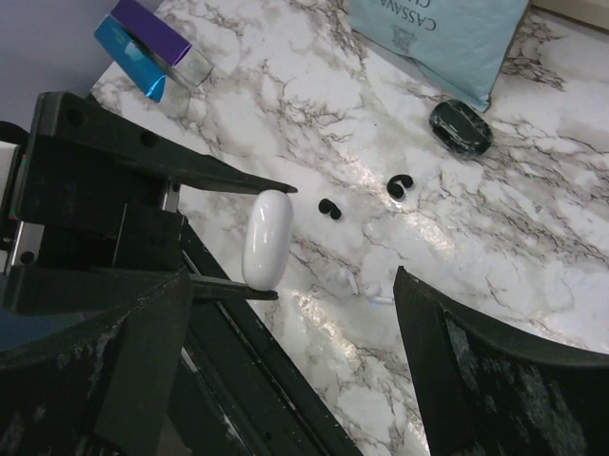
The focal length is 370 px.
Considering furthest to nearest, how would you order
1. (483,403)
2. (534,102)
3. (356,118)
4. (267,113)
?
(267,113)
(356,118)
(534,102)
(483,403)

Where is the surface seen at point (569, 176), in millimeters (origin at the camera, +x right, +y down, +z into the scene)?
(236, -48, 332)

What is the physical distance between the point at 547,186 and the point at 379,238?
160mm

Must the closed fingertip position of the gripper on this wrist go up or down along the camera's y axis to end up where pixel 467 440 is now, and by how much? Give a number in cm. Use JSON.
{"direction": "down", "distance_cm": 2.7}

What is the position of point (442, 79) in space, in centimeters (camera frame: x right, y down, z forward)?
(14.2, -15.7, 38.6)

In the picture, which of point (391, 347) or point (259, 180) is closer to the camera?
point (259, 180)

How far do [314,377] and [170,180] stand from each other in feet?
0.823

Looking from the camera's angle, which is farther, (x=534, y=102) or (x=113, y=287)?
(x=534, y=102)

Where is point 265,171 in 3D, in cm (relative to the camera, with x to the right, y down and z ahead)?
(-5.1, -7.1, 45.2)

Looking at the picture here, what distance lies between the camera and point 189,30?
21.76 inches

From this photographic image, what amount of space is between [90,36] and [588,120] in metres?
0.677

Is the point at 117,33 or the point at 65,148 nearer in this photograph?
the point at 65,148

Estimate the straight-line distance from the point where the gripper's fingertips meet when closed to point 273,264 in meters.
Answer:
0.039

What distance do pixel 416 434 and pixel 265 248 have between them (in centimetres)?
25.9

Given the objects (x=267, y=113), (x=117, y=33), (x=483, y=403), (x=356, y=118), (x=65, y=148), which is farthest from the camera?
(x=117, y=33)

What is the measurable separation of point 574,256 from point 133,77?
55.3cm

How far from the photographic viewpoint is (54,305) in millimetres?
166

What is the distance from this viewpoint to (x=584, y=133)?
0.335 m

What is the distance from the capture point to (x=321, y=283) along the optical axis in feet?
1.301

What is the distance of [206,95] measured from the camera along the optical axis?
1.683 feet

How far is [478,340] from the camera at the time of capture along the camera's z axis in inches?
3.10

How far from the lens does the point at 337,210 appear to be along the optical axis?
39.6 cm

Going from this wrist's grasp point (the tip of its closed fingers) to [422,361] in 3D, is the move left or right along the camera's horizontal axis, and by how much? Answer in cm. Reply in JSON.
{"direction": "right", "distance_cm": 4.1}

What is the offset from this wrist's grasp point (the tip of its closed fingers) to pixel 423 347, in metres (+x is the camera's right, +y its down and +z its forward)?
(0.041, 0.015, -0.038)

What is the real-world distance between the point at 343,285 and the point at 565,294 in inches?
7.76

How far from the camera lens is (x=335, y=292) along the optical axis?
389mm

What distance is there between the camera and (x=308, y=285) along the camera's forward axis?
0.401 metres
